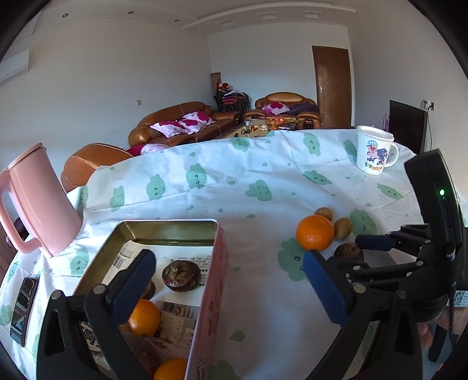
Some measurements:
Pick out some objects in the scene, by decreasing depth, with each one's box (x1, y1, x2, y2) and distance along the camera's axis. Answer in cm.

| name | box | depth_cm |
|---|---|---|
| pink and white pillow | [262, 102, 290, 115] | 307.8 |
| pink and white pillow | [183, 111, 214, 125] | 284.9 |
| brown leather sofa | [244, 92, 322, 129] | 281.9 |
| brown wooden door | [312, 46, 351, 128] | 274.8 |
| pink and white pillow | [178, 119, 206, 134] | 249.5 |
| pink and white pillow | [151, 121, 187, 138] | 217.4 |
| pink and white pillow | [127, 144, 169, 156] | 131.1 |
| brown leather sofa | [61, 101, 242, 192] | 99.7 |
| small brown kiwi | [314, 207, 333, 222] | 21.4 |
| small brown kiwi | [334, 218, 352, 240] | 19.0 |
| orange fruit | [296, 215, 334, 251] | 17.7 |
| dark brown round fruit | [162, 260, 200, 291] | 16.4 |
| small brown kiwi | [141, 280, 156, 300] | 16.1 |
| orange fruit | [128, 298, 160, 336] | 12.0 |

